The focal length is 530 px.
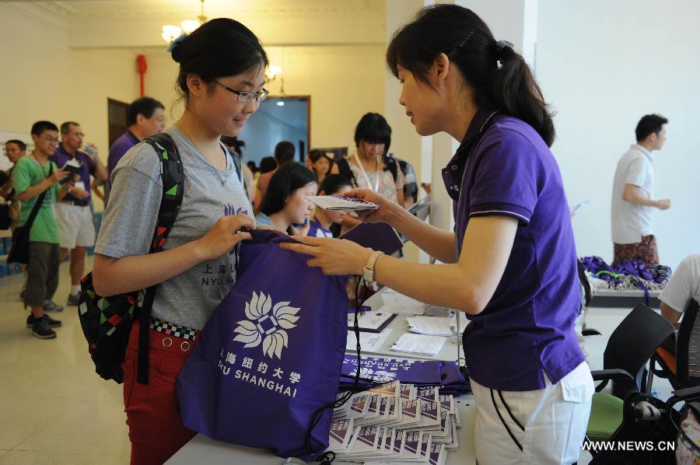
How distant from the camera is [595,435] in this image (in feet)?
6.29

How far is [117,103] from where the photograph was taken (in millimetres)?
10023

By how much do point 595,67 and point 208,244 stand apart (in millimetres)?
6693

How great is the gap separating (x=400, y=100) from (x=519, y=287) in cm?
47

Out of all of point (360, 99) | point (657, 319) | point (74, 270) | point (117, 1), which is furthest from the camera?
point (360, 99)

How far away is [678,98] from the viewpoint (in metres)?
6.47

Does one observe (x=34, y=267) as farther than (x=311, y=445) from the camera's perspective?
Yes

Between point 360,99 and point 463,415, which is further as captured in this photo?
point 360,99

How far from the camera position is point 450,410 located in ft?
4.50

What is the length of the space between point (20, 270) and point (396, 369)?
273 inches

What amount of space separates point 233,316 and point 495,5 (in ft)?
7.04

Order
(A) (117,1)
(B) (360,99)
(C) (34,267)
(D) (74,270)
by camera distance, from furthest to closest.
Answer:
1. (B) (360,99)
2. (A) (117,1)
3. (D) (74,270)
4. (C) (34,267)

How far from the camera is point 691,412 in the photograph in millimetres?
1369

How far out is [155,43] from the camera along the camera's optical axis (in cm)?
847

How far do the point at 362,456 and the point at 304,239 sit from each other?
0.49 m

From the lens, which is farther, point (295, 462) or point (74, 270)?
point (74, 270)

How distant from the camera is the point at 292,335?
1.14 m

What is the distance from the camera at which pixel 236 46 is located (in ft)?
3.93

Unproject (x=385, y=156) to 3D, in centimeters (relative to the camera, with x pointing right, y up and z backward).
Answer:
(25, 54, -381)

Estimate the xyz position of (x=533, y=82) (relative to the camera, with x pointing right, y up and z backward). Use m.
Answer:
(0.38, 0.31, -1.11)

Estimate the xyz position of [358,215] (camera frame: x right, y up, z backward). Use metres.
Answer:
(0.03, 0.05, -1.66)

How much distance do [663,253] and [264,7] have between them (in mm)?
6612

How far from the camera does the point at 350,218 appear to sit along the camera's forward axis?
10.6 ft
